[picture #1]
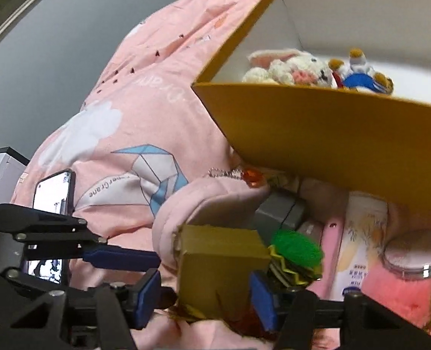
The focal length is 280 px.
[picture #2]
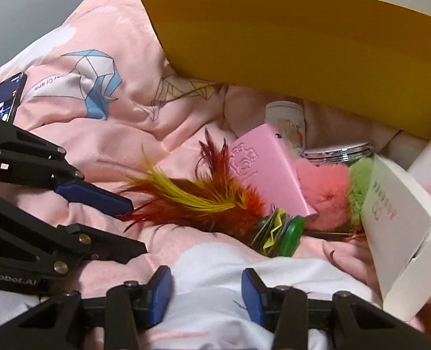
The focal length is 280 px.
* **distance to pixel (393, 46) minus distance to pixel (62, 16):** -99.5 centimetres.
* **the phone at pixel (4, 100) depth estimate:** 25.1 centimetres.
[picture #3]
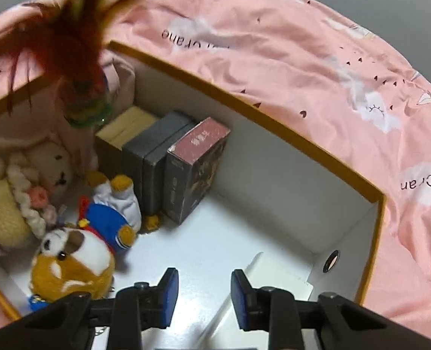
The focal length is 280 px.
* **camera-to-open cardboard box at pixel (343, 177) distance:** 20.4 centimetres.
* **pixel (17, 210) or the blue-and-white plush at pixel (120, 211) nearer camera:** Pixel (17, 210).
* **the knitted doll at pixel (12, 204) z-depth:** 16.6 centimetres.
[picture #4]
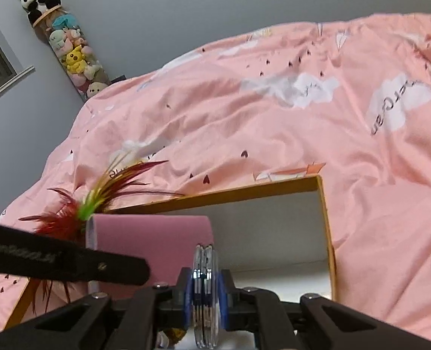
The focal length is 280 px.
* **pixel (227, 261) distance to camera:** 28.7 centimetres.
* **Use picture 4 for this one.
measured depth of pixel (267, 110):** 53.1 centimetres.
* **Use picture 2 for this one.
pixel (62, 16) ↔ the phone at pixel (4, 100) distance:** 130.9 centimetres.
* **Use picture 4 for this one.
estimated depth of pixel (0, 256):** 9.0 centimetres.
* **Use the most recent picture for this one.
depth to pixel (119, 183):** 24.8 centimetres.
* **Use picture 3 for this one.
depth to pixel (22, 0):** 97.3 centimetres.
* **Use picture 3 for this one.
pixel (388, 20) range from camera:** 136.0 centimetres.
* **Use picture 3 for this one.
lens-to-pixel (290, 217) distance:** 26.2 centimetres.
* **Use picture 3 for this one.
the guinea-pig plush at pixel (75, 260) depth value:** 16.7 centimetres.
